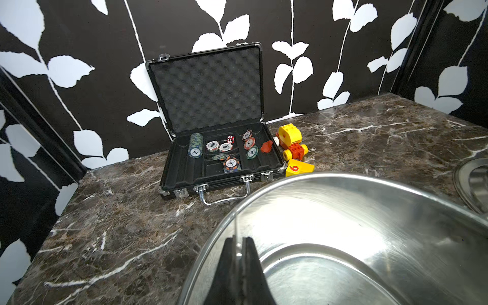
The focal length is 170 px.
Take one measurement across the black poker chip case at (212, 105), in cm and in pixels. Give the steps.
Real span ≈ 32.1 cm
Edges: (206, 51), (223, 187)
Span in pixels = sqrt((223 - 206)^2 + (187 - 51)^2) = 137 px
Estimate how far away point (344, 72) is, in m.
0.616
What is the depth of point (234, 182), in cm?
39.2
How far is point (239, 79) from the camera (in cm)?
48.0
